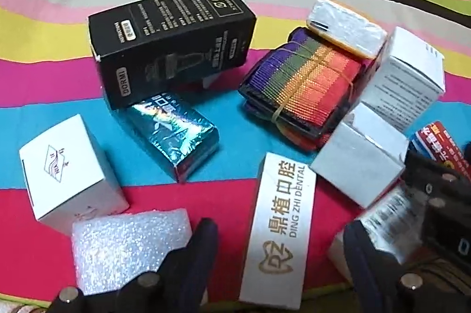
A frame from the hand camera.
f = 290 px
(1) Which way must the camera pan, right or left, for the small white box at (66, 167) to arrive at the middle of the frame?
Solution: Left.
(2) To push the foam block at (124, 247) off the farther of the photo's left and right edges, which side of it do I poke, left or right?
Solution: Left.
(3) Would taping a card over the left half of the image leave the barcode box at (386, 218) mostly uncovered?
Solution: Yes.
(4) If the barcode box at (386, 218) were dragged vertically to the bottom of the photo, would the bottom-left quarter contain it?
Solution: No.
